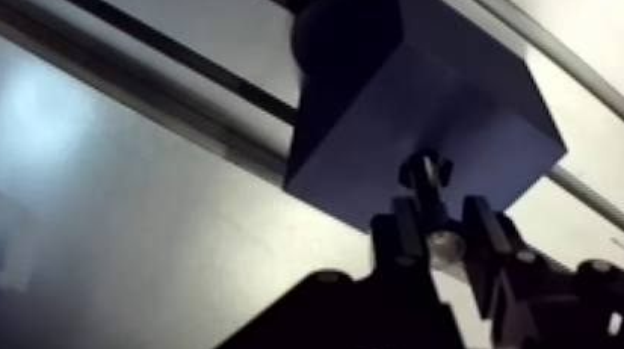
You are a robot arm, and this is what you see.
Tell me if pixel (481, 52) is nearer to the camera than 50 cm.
yep
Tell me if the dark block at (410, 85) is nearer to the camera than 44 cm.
yep
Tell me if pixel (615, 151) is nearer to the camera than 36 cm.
yep
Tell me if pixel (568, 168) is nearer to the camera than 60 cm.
yep
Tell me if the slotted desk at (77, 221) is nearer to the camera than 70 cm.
yep
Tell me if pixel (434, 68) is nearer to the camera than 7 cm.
nope
